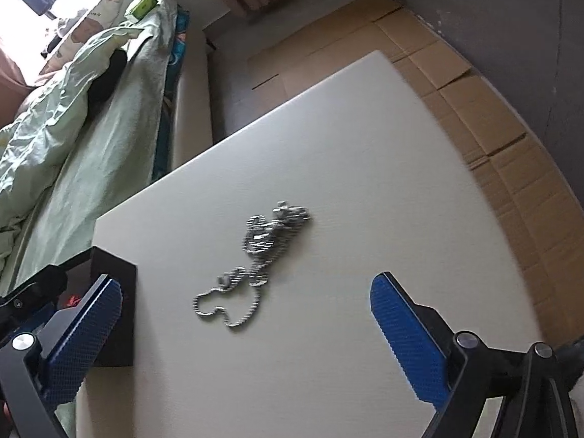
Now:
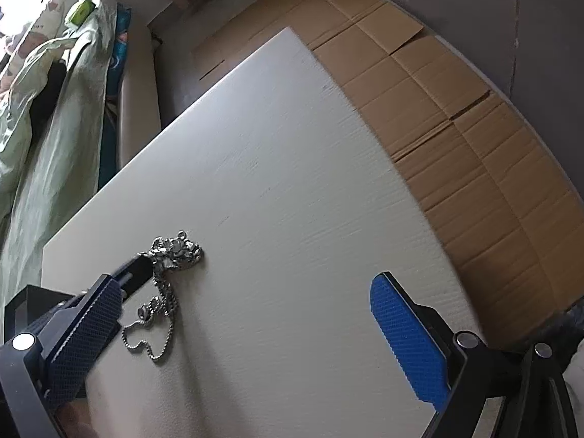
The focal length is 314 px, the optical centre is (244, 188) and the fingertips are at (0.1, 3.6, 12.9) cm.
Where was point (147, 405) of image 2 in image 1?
[214, 371]
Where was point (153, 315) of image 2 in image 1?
[235, 284]
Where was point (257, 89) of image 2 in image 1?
[344, 102]
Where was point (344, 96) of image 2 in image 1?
[433, 118]
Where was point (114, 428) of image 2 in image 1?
[167, 395]
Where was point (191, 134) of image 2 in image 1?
[272, 134]
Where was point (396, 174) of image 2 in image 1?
[477, 192]
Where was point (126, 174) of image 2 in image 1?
[200, 161]
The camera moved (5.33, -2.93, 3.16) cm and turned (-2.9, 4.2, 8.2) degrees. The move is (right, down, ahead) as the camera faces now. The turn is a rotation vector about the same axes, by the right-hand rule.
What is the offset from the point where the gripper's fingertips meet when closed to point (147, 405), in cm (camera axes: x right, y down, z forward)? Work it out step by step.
Same point in image 1: (214, 371)
Lens distortion: too large to triangulate
Depth by eye: about 18.6 cm
Right of the camera: about -7.3 cm
Down from the camera: about 16.3 cm
Offset = (right, down, depth) - fingertips = (-7.3, 16.3, 18.6) - (0.1, 3.6, 12.9) = (-7.4, 12.7, 5.7) cm
Is that point where the fingertips would close? no
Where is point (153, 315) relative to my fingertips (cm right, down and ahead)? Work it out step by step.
Same point in image 1: (235, 284)
Lens distortion: too large to triangulate
Depth by eye: about 21.6 cm
Right of the camera: about -6.9 cm
Down from the camera: about 9.6 cm
Offset = (right, down, depth) - fingertips = (-6.9, 9.6, 21.6) - (0.1, 3.6, 12.9) = (-7.0, 6.0, 8.7) cm
Is that point where the fingertips would close? no
